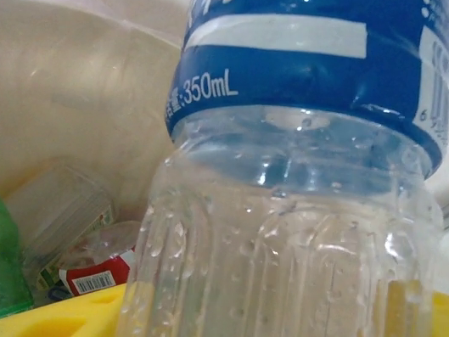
The green bottle located at (3, 253) lies to the gripper's left.
